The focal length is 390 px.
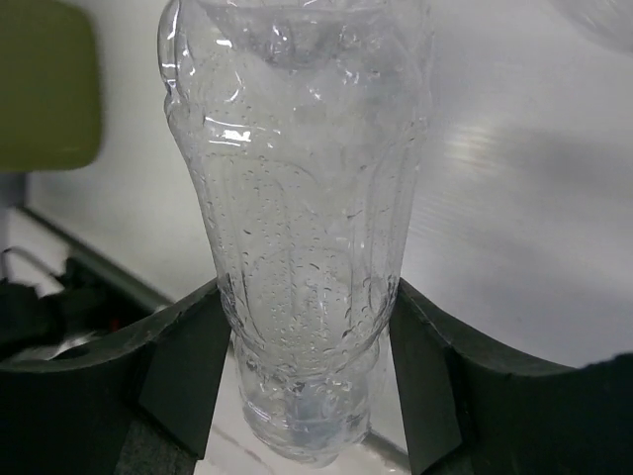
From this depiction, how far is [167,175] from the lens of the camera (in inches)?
16.46

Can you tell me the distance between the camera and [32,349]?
0.40 m

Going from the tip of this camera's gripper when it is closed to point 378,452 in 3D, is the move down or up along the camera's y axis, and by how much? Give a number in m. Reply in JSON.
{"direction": "down", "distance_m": 0.158}

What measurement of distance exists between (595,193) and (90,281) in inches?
21.32

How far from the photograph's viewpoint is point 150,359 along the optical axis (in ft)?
0.26

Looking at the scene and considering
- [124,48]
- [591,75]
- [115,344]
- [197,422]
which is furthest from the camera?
[124,48]

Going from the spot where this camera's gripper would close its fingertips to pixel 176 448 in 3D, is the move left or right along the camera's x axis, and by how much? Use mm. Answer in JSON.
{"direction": "left", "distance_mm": 29}

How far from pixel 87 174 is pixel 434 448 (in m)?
0.55

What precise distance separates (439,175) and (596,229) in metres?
0.10

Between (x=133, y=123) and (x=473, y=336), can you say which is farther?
(x=133, y=123)

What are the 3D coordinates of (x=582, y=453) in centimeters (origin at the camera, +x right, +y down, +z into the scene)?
(2.7, 2.3, 4.0)

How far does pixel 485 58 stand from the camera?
24.3cm

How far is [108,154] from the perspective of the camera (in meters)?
0.47

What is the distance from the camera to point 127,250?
47.4cm

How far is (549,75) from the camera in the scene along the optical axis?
0.741 ft

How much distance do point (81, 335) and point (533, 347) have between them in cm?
47.8

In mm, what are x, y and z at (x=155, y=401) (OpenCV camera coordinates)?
(-36, 35, 81)

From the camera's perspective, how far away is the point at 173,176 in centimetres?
41.3

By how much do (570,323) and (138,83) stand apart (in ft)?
1.52

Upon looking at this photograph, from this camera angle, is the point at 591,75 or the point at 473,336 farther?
the point at 591,75

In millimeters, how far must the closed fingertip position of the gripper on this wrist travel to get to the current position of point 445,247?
148

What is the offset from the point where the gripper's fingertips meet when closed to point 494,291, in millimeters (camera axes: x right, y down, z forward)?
(116, 18, 104)

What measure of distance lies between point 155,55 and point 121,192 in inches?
6.51

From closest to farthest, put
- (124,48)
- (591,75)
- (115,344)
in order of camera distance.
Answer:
(115,344) < (591,75) < (124,48)

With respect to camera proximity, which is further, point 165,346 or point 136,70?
point 136,70

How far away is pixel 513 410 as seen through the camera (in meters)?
0.05

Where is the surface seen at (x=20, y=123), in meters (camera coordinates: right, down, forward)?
(-0.310, -0.113, 0.390)
